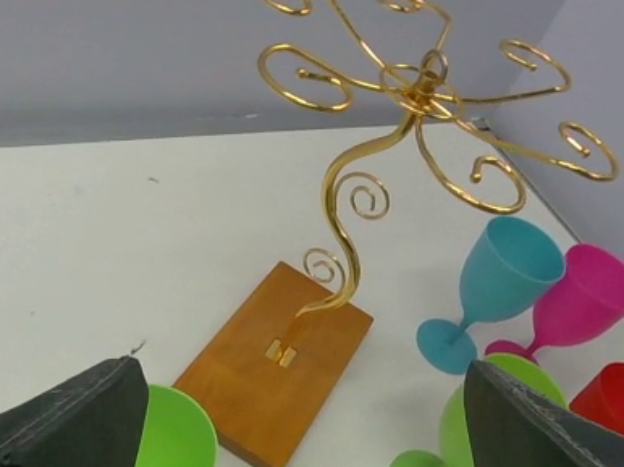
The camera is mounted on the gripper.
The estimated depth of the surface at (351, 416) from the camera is 597 millimetres.
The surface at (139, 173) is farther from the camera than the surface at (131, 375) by 598 millimetres.
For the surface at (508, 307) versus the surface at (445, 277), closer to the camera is the surface at (508, 307).
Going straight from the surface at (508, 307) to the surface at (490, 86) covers 586 millimetres.
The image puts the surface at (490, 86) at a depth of 1077 millimetres.
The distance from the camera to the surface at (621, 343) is 798 millimetres.
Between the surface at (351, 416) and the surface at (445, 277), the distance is 253 millimetres.
